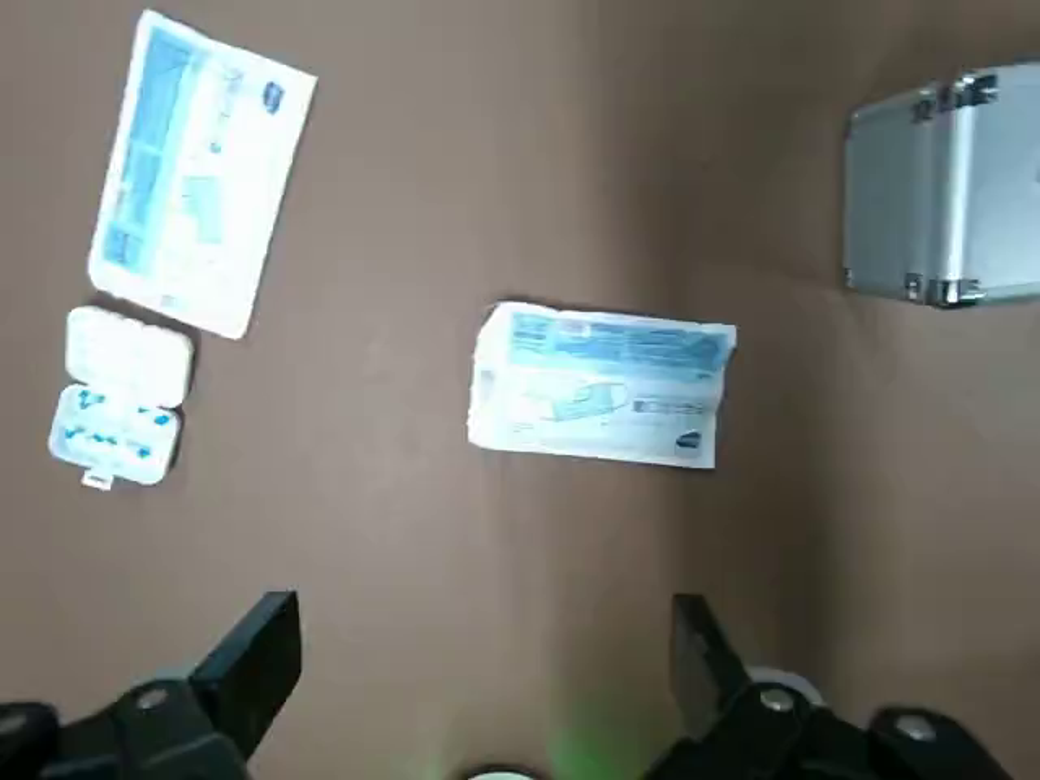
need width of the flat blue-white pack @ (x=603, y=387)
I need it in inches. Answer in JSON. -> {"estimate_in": 5.5}
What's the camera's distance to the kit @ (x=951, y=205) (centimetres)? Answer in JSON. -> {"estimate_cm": 43.3}
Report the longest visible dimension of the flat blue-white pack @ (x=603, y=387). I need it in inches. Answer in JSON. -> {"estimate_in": 9.6}
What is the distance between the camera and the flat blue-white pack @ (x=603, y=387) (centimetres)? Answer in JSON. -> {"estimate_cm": 60.1}
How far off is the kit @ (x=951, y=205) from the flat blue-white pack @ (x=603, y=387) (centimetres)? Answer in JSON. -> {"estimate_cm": 30.3}
